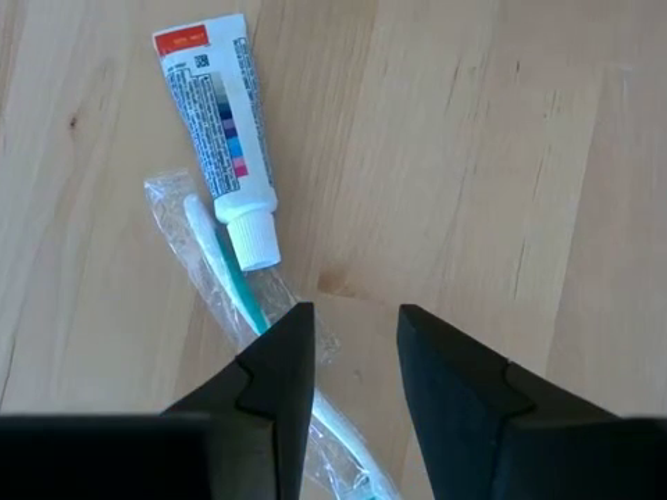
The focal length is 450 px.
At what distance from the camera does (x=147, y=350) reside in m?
0.177

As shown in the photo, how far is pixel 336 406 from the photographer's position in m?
0.177

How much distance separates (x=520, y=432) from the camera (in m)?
0.056

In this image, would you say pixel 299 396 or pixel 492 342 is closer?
pixel 299 396

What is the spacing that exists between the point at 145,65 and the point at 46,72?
4.1 centimetres

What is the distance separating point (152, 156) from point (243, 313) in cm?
7.4

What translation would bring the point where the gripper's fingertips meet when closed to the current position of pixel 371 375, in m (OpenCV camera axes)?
(0.008, 0.031, 0.069)

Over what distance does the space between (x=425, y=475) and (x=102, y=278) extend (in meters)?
0.150

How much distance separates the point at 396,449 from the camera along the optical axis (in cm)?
17.7

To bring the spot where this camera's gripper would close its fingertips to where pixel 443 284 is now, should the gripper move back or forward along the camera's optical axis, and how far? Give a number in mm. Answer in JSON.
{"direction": "forward", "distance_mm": 70}

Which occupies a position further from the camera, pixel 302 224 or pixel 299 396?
pixel 302 224

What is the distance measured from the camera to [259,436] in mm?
49

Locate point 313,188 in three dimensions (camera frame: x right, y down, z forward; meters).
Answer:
(-0.008, -0.025, 0.180)

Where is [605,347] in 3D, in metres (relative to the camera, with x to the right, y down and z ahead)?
(0.107, 0.039, 0.180)

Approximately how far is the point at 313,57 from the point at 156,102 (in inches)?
2.61

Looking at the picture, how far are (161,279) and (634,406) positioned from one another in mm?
193

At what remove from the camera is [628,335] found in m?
0.180

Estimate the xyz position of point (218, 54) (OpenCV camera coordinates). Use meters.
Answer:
(-0.046, -0.078, 0.176)

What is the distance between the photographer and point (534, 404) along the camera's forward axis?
0.202 ft

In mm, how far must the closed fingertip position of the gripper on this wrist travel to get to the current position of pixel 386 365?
75

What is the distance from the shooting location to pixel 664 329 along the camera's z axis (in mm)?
181

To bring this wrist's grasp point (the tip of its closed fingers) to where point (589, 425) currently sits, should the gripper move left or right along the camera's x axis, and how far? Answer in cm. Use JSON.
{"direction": "right", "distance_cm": 1.8}

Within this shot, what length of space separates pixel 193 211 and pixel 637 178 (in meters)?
0.176

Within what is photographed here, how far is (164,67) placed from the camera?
17.4cm

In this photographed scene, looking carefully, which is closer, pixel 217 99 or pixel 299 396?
pixel 299 396
